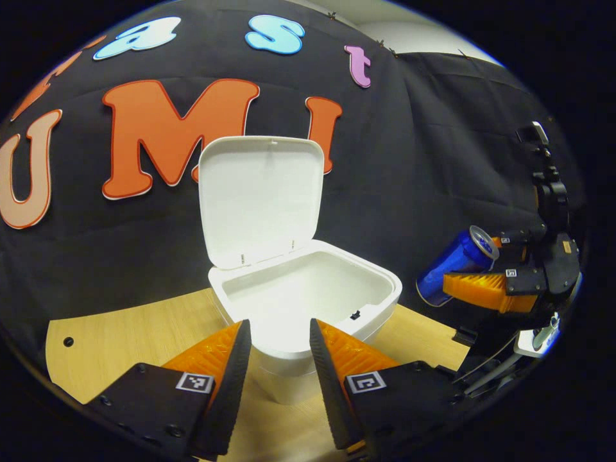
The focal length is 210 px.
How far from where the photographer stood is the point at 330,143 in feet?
2.091

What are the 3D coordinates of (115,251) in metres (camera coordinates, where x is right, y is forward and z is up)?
(-0.458, 0.329, -0.055)

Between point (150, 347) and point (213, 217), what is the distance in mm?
426

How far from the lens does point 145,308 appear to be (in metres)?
0.414

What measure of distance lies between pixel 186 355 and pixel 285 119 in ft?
1.952

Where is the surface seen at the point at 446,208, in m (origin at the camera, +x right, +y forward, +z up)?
(0.516, 0.630, 0.094)

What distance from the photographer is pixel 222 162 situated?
0.735 feet

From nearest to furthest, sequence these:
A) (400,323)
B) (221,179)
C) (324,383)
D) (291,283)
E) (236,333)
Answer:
1. (324,383)
2. (236,333)
3. (221,179)
4. (291,283)
5. (400,323)

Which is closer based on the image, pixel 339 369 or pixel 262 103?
pixel 339 369

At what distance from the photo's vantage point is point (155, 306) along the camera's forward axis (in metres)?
0.443

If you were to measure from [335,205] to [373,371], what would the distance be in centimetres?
73.3

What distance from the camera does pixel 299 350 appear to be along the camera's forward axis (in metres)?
0.147

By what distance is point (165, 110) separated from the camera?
282 mm

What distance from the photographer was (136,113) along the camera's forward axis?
0.238 metres

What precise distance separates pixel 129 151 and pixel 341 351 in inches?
19.61

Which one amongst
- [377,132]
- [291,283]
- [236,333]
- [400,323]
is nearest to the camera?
[236,333]

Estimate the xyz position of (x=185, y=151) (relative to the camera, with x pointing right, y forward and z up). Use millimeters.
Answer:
(-263, 361, 204)

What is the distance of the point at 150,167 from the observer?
324mm

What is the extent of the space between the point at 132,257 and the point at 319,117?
2.318 ft

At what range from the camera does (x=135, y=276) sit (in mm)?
385

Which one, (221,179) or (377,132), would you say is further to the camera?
(377,132)

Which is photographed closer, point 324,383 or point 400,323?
point 324,383

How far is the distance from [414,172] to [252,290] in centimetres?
71.7
